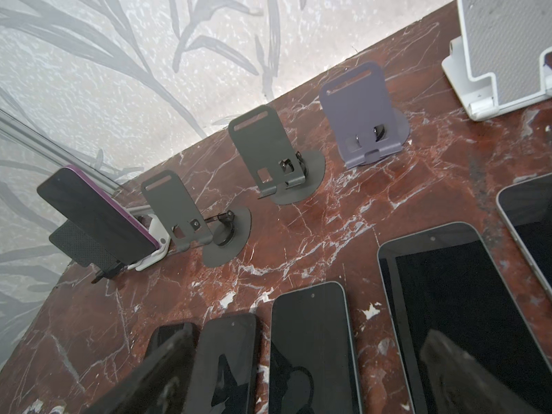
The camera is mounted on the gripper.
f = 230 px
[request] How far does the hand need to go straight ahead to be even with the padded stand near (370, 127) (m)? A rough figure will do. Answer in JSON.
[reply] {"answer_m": 0.17}
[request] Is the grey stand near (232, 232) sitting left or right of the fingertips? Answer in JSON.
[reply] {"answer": "left"}
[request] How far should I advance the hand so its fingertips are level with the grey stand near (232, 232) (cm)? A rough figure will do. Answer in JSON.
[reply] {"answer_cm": 20}
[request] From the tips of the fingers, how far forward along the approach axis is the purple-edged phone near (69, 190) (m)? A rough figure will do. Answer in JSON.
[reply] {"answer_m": 0.22}
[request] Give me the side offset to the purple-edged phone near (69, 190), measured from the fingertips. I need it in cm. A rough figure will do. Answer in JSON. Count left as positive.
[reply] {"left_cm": 30}
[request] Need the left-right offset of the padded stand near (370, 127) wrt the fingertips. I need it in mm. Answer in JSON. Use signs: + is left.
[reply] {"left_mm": -66}
